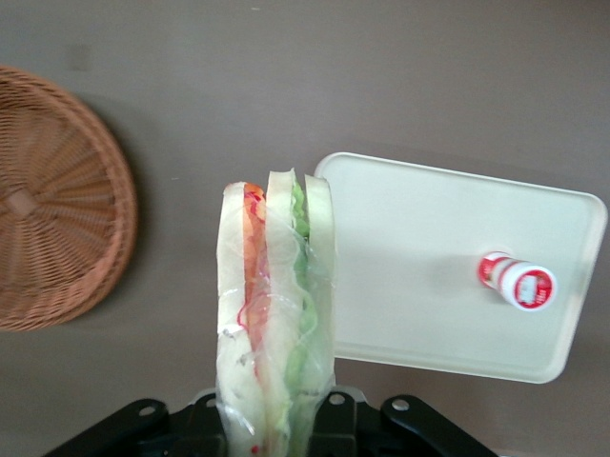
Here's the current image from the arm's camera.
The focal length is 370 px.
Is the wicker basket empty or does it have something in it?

It's empty.

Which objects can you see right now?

A wrapped sandwich, a wicker basket, a white tray, and a small red and white bottle.

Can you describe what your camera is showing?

A plastic-wrapped sandwich is at your black gripper, above a grey surface with a round wicker basket on the left and a white tray holding a small red and white bottle on the right.

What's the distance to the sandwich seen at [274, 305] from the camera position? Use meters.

0.11

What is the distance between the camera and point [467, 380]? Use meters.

0.51

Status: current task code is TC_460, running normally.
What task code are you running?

TC_460

